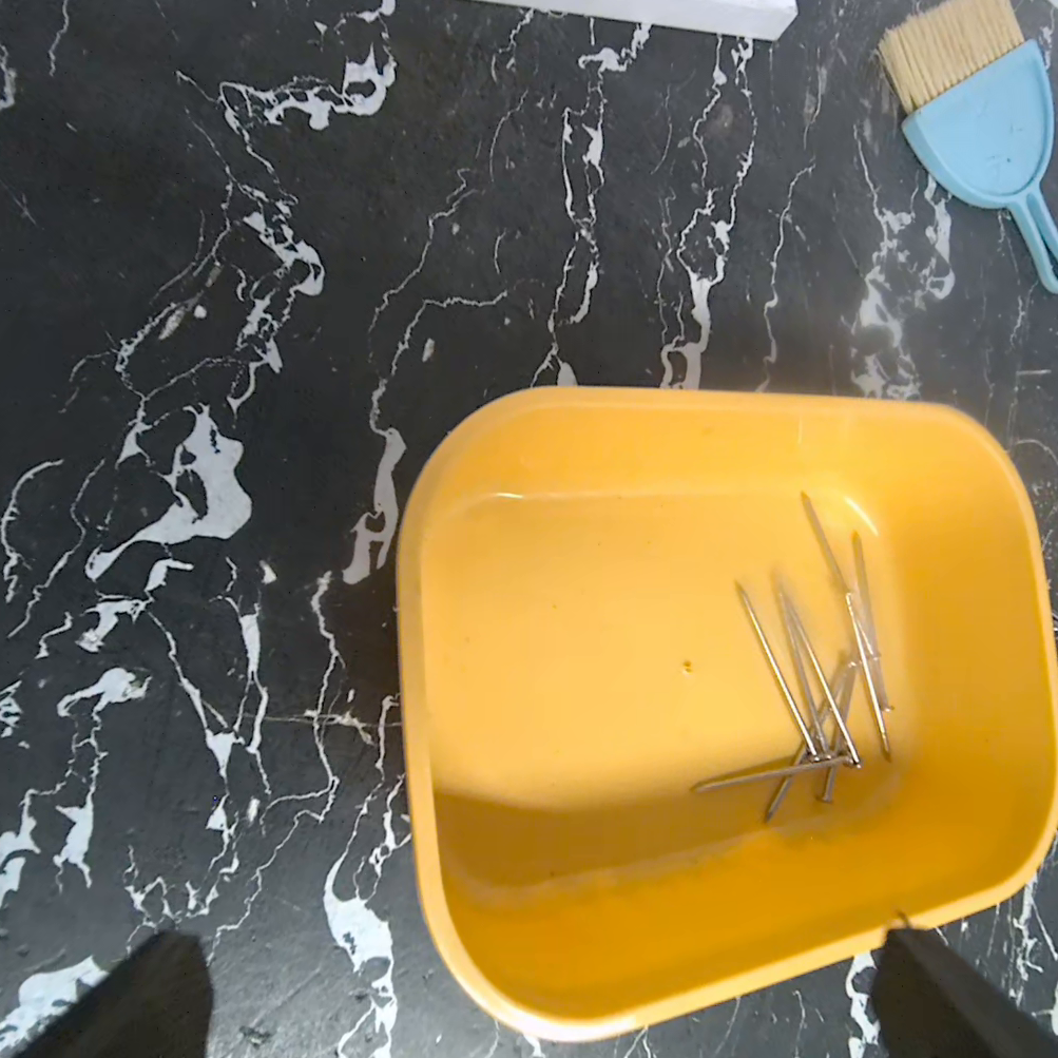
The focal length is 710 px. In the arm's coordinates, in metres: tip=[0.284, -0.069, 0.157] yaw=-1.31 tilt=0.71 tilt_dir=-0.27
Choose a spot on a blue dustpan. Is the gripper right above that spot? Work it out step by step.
Blue dustpan: at (980, 136)
Where the gripper would land: (411, 835)
Offset right in the image ≈ 0.305 m
Offset up in the image ≈ 0.295 m
Image right, in the arm's axes = (cos(yaw), sin(yaw)) = (cos(-1.31), sin(-1.31)) = (0.258, -0.966)
Image up, in the arm's axes = (-sin(yaw), cos(yaw)) = (0.966, 0.258)
Move = offset right · image right + offset up · image up = 0.305 · (0.258, -0.966) + 0.295 · (0.966, 0.258) = (0.364, -0.219) m
New position = tip + move = (0.284, -0.069) + (0.364, -0.219) = (0.648, -0.288) m
Distance to move = √(0.364² + (-0.219)²) = 0.425 m
Lined up (within 0.02 m)? 0.425 ≥ 0.02, so no
